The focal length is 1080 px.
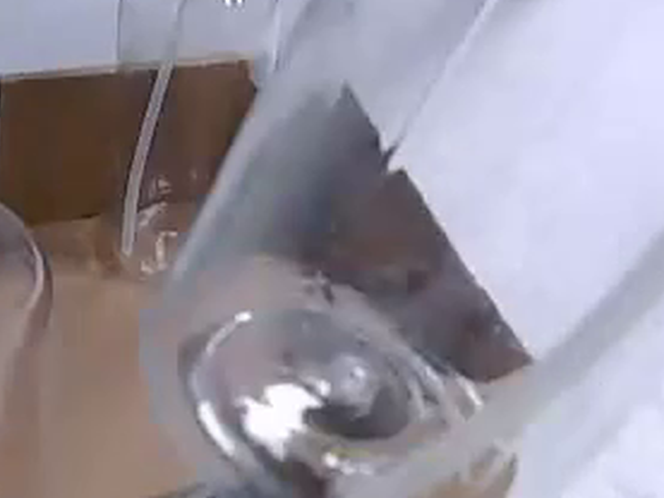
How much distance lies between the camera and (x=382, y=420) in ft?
0.375

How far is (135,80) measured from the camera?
0.951 feet

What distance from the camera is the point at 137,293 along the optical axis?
0.304 m

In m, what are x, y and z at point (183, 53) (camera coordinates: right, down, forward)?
(-0.038, -0.050, 0.283)

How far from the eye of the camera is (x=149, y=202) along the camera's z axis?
12.23 inches

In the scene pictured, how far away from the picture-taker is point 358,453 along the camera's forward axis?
11.3 centimetres

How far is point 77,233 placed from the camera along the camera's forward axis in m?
0.319

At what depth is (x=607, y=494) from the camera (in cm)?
26.3

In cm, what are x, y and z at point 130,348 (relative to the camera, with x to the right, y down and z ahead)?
(-5.3, 2.6, 28.7)

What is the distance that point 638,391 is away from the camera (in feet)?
0.954

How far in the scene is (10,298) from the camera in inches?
7.47

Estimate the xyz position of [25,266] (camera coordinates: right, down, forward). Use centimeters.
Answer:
(-5.4, 0.3, 19.3)
